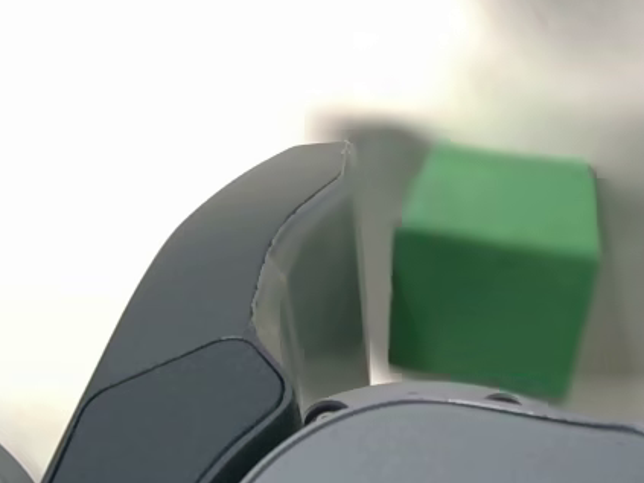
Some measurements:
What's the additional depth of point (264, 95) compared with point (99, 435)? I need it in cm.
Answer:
8.8
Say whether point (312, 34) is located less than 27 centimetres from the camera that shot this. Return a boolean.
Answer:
true
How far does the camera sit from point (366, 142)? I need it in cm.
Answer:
15.3
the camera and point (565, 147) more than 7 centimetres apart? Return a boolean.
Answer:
true
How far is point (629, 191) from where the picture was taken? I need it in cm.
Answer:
13.6
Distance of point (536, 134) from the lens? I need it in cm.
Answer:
13.7
